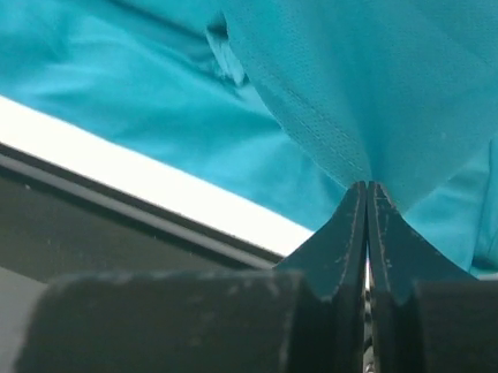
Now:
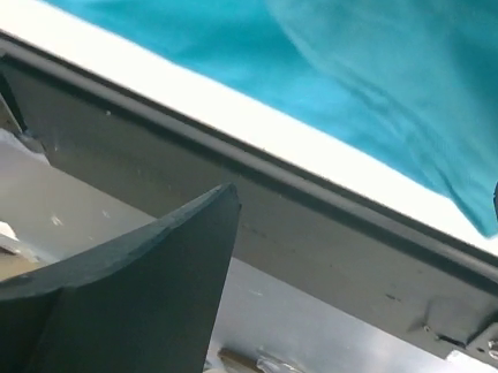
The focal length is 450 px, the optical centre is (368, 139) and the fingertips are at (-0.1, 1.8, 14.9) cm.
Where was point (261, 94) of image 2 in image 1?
[185, 166]
